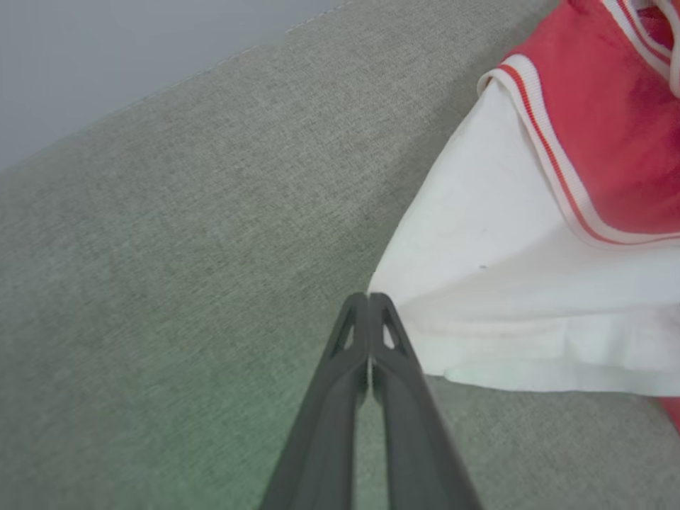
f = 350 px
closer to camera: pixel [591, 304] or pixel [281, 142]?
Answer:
pixel [591, 304]
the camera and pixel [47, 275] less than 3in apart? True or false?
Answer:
False.
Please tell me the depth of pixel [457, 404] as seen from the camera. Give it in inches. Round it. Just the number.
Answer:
5
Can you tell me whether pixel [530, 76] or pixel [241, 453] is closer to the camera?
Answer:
pixel [241, 453]
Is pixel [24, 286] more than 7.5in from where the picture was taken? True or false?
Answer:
False.
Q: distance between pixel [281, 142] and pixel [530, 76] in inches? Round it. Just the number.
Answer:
4
